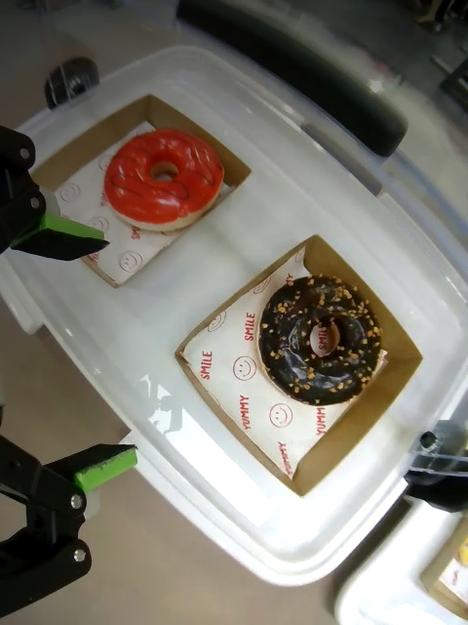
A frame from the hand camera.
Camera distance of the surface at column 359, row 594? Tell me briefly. Close to 211 mm.
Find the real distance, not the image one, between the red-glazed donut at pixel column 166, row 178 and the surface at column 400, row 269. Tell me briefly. It's about 217 mm.
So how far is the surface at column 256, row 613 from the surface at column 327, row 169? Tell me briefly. It comes to 403 mm.
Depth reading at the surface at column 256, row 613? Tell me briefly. I'd estimate 216 mm.
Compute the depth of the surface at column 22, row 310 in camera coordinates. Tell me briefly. The surface at column 22, row 310 sits about 226 mm away.
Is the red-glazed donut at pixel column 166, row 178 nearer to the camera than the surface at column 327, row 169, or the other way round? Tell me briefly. That's the red-glazed donut at pixel column 166, row 178.
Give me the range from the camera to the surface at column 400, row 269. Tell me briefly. Around 293 mm.
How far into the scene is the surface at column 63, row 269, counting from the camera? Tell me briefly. 257 mm or so.
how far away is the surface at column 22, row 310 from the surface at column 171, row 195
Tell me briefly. I get 136 mm.
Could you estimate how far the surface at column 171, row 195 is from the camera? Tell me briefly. It's about 244 mm away.
